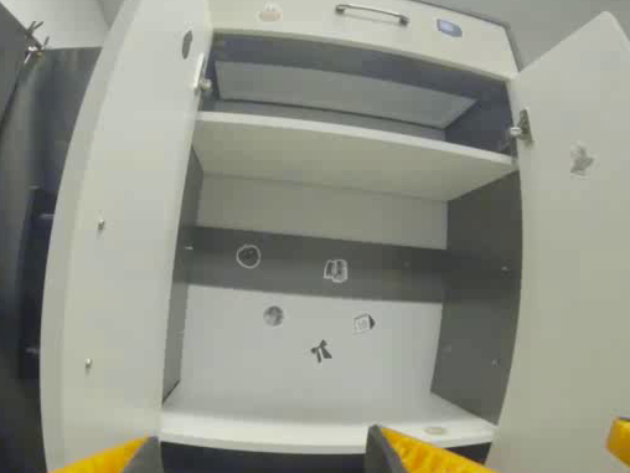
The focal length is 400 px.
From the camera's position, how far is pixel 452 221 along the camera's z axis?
2.364 feet

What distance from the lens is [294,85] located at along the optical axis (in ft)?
2.226

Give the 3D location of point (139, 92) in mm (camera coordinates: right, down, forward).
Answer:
(-129, -126, 261)

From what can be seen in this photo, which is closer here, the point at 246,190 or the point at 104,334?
the point at 104,334

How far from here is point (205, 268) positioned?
25.40 inches

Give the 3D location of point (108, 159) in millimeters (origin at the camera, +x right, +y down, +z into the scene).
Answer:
(-131, -57, 225)

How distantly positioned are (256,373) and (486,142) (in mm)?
601

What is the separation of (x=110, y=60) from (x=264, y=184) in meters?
0.485

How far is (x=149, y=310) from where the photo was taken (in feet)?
1.138

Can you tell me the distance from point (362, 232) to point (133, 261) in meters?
0.475

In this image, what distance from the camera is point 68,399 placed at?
0.576ft

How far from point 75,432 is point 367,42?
2.128 feet

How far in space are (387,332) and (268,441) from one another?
13.45 inches

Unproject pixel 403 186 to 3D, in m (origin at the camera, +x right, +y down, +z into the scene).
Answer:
(0.159, -0.099, 0.686)

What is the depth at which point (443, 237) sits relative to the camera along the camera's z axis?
2.409 ft

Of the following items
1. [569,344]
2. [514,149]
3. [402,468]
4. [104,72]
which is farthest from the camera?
[514,149]

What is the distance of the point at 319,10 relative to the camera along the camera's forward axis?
552mm

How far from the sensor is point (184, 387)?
57.6 cm

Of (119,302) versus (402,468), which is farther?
(119,302)

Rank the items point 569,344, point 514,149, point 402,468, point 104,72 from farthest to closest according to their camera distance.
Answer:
point 514,149 > point 569,344 > point 104,72 > point 402,468

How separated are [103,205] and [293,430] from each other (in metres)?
0.393

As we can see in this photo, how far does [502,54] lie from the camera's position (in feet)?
1.920
